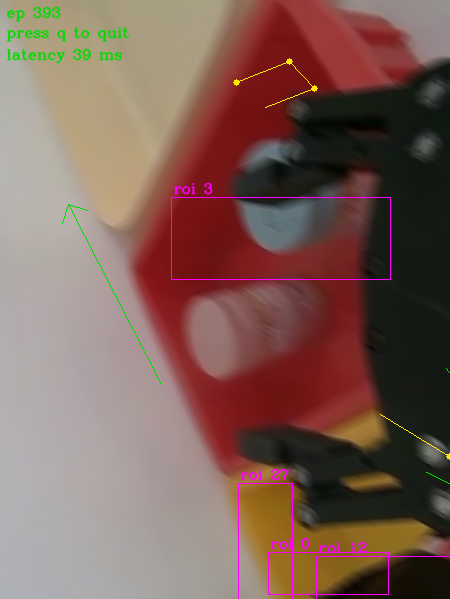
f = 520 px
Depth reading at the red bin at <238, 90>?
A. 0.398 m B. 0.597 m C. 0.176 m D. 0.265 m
D
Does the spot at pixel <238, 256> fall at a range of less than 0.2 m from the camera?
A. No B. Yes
A
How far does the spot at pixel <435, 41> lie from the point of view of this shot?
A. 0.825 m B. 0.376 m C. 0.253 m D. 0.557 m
C
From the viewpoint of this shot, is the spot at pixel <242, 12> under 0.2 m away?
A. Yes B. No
B
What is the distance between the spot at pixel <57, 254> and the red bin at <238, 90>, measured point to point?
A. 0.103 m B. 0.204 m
B
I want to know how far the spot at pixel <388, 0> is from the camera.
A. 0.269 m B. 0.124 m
A
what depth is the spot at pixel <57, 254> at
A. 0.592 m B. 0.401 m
B
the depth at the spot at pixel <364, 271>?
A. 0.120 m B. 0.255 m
A
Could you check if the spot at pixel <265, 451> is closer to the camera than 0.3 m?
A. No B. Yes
B
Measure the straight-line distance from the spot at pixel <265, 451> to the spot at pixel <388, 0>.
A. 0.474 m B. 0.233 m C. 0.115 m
B
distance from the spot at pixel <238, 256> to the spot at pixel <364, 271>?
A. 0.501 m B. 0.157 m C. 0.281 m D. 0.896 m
C
